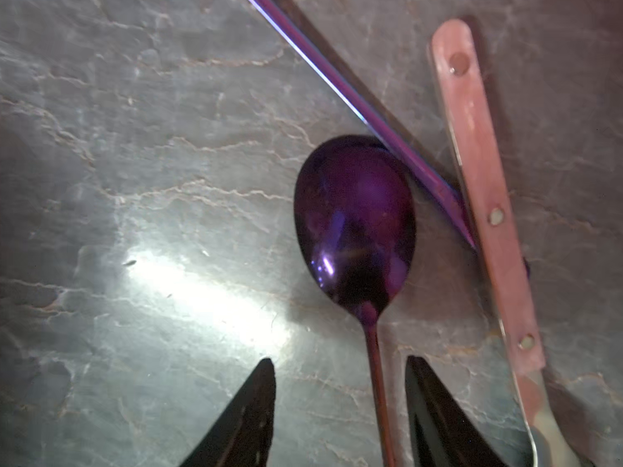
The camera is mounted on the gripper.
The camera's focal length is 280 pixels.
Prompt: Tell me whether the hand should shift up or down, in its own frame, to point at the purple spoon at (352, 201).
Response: Go up.

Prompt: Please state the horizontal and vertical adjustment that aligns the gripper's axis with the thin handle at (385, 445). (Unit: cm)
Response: Move 1.9 cm to the right and 5.1 cm down.

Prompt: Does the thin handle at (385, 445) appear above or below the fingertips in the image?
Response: The thin handle at (385, 445) appears below the fingertips in the image.

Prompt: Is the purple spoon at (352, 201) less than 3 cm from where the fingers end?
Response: No

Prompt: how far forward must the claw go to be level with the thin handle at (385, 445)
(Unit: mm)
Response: Roughly 5 mm.

